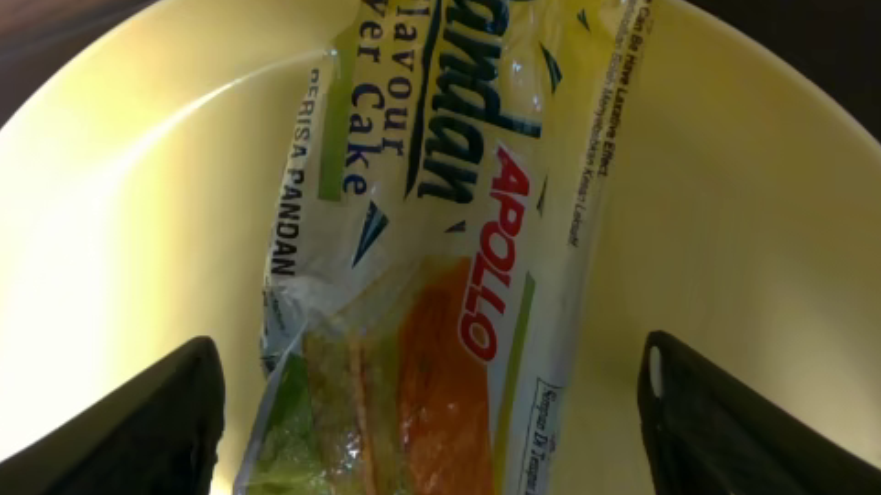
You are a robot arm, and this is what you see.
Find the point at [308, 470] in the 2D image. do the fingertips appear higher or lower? Higher.
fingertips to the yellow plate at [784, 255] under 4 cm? No.
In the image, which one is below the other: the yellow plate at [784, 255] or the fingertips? The fingertips.
